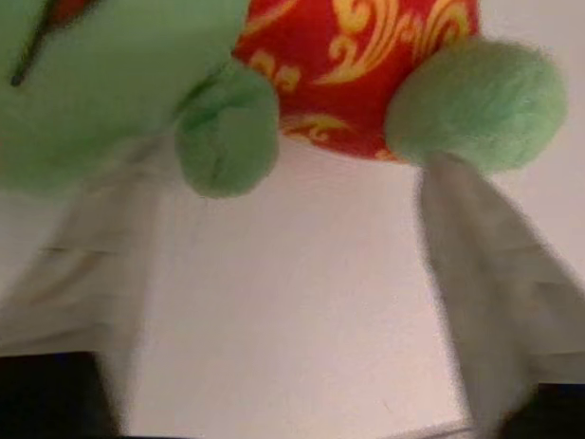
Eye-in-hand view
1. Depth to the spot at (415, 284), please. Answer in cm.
Approximately 18.7 cm
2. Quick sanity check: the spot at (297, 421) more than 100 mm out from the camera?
Yes
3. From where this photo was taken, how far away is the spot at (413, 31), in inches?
Approximately 5.5 in
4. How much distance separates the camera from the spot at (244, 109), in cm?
Approximately 12.7 cm
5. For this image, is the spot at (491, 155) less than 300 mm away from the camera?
Yes
